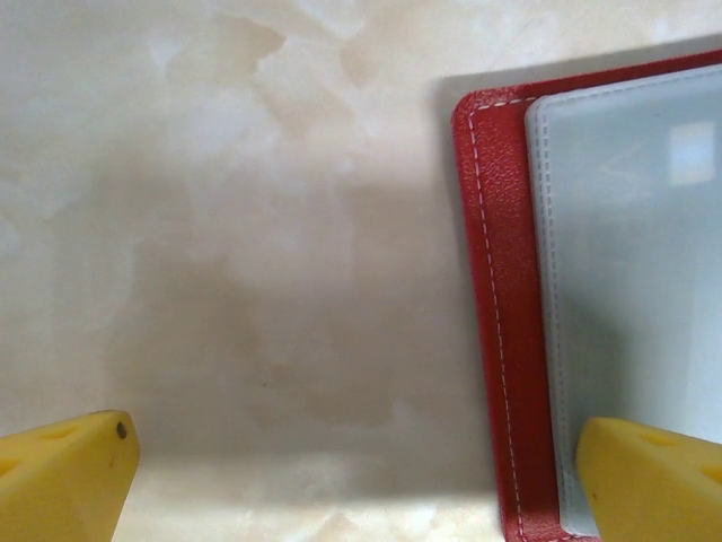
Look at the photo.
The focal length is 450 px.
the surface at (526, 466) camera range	10 centimeters
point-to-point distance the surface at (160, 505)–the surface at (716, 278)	13 centimeters
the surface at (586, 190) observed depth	9 centimeters
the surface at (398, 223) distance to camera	9 centimeters
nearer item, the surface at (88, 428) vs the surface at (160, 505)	the surface at (88, 428)
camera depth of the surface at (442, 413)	10 centimeters
